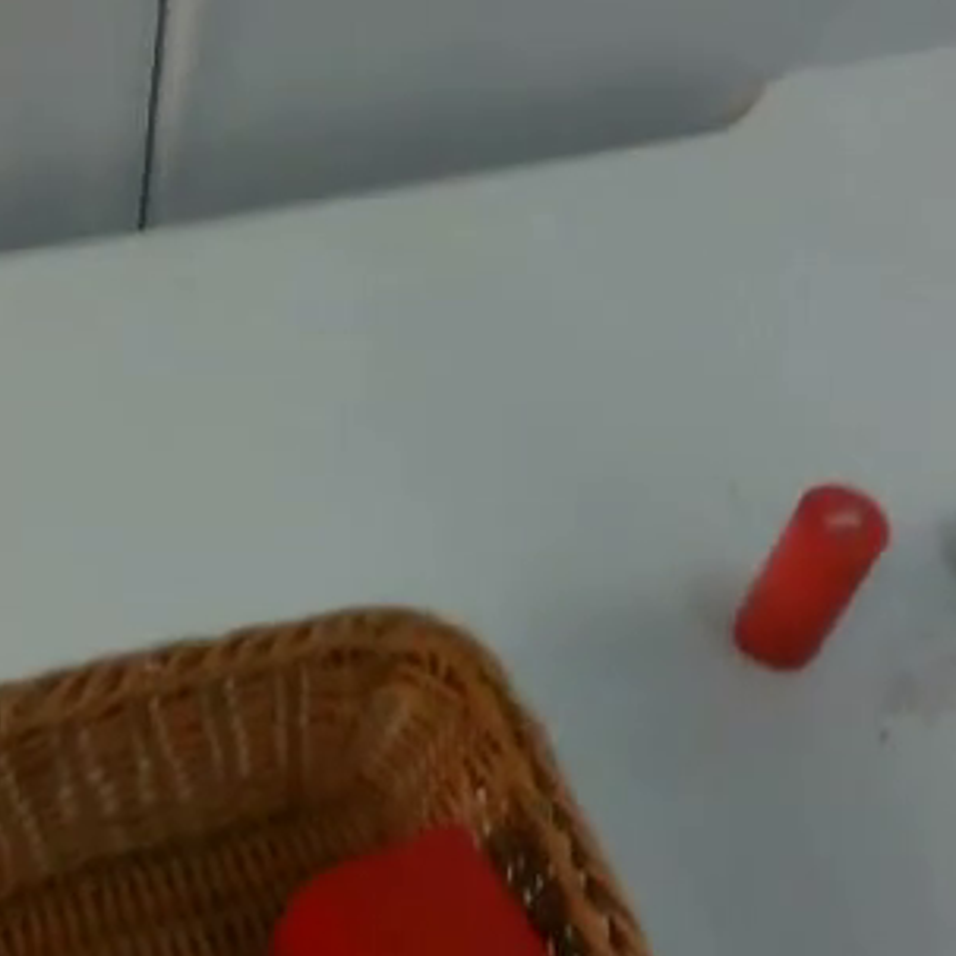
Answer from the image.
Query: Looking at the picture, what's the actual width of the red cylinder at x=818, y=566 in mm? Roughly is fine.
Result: 28 millimetres
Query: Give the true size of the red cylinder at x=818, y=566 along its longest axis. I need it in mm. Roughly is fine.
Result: 66 millimetres
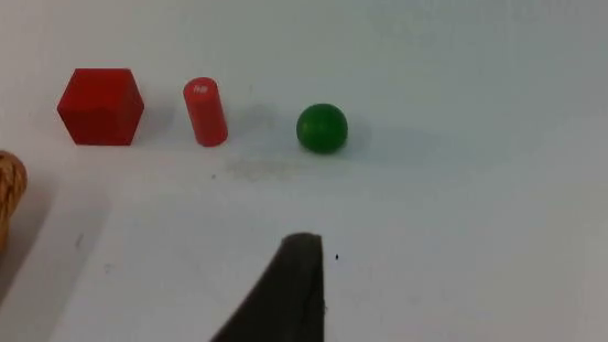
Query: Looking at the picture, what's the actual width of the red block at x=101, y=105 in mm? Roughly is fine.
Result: 74 millimetres
